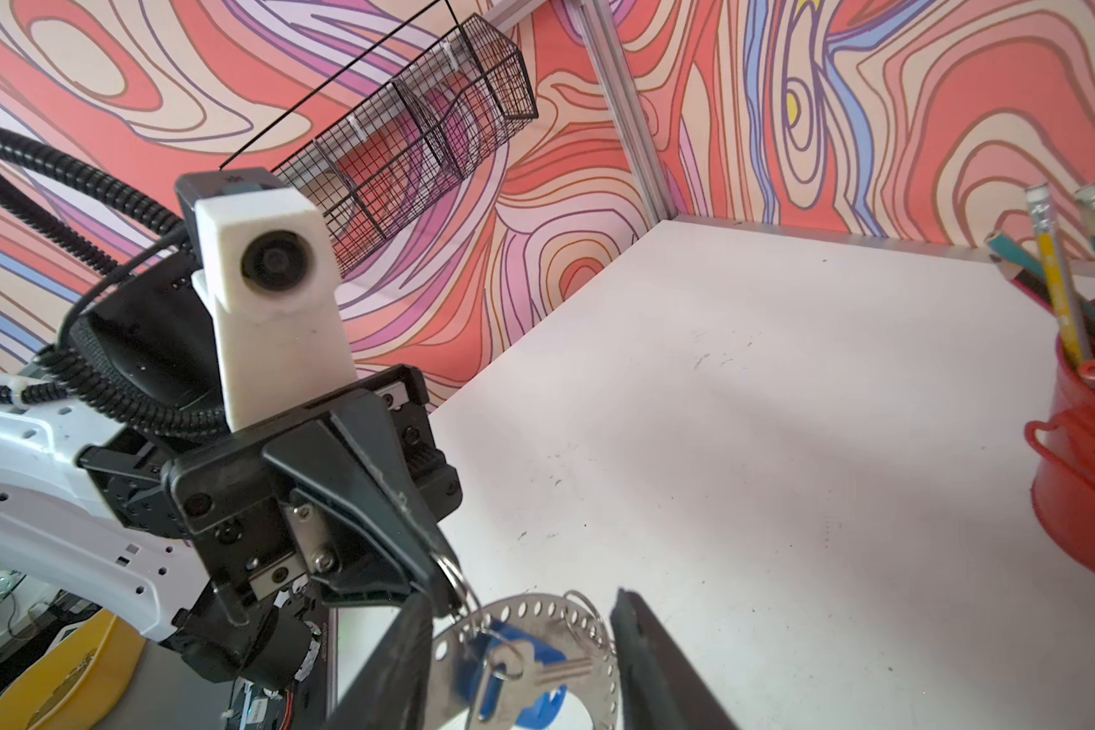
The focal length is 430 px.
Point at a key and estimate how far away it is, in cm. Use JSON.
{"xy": [530, 680], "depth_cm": 11.2}
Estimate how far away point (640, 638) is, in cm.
7.7
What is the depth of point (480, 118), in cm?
61.3
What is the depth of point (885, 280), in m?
0.42
